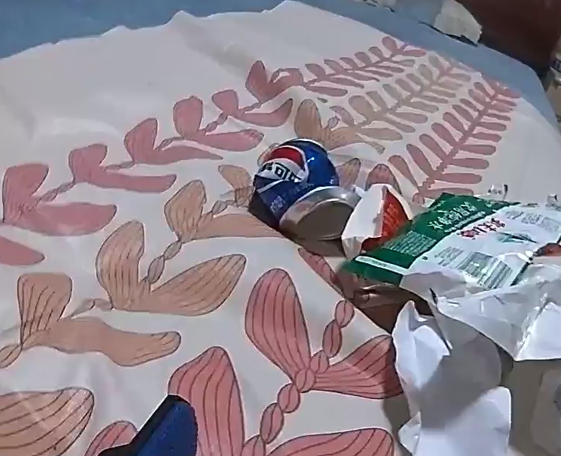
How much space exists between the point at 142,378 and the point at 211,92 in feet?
1.397

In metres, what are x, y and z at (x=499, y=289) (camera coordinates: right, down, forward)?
(0.105, 0.029, 0.202)

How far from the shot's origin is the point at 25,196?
1.016 ft

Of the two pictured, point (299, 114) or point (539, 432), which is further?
point (299, 114)

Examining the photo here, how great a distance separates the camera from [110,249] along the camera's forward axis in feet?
0.947

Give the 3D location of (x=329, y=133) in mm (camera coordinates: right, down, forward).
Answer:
(48, -96, 460)

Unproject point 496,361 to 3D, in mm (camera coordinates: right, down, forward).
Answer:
(105, 65, 202)

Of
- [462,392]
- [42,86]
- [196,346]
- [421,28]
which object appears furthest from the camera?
[421,28]

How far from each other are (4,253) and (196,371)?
0.476 ft

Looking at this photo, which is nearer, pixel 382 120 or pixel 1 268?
pixel 1 268

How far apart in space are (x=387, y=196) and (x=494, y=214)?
0.071 meters

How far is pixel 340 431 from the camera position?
184 millimetres

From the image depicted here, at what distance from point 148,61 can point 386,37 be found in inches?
25.55

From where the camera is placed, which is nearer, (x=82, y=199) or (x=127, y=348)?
(x=127, y=348)

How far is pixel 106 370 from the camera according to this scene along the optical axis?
18.9cm

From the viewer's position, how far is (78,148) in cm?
38.9

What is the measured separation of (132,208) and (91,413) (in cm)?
18.8

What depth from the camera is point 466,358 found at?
0.206 m

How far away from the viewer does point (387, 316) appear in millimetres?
252

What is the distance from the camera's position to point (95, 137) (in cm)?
41.2

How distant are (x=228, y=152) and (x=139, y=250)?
0.578 ft

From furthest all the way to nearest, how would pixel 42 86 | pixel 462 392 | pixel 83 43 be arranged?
pixel 83 43 → pixel 42 86 → pixel 462 392

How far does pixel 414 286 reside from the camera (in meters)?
0.217
